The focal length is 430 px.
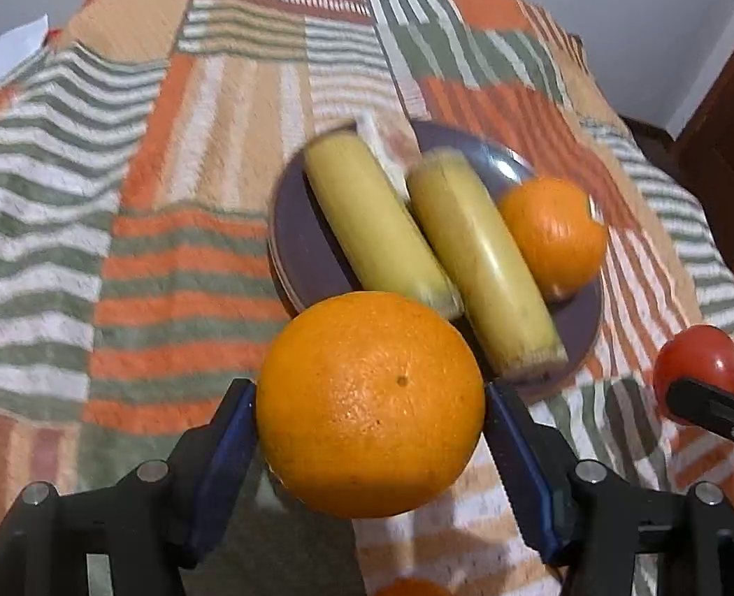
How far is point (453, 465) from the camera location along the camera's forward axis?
101mm

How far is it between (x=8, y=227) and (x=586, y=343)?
31.8 cm

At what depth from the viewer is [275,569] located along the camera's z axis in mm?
132

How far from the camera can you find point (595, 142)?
0.374 metres

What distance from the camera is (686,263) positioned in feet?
0.980

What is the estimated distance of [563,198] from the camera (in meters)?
0.202

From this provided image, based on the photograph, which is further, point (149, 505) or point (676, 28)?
point (676, 28)

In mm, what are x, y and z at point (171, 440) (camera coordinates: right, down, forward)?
(-78, 58, 153)

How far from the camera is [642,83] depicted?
150.7cm

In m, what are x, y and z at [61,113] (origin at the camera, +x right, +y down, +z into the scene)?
(-0.201, -0.117, 0.210)

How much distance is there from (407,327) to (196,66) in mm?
307

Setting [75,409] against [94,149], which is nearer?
[75,409]

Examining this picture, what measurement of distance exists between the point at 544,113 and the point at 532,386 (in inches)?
11.89

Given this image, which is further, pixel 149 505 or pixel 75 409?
pixel 75 409

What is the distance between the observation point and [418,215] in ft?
0.672

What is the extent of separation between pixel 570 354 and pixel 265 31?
37.1 centimetres

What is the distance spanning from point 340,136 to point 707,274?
0.343 m

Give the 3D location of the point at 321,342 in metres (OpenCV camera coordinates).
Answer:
(-0.011, 0.011, 0.105)

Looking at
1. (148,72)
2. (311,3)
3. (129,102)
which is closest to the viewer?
(129,102)

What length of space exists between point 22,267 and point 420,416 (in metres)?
0.200

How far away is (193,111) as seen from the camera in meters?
0.251

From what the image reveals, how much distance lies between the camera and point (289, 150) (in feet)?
0.855

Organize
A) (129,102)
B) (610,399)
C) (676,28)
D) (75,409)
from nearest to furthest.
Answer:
(75,409) < (610,399) < (129,102) < (676,28)
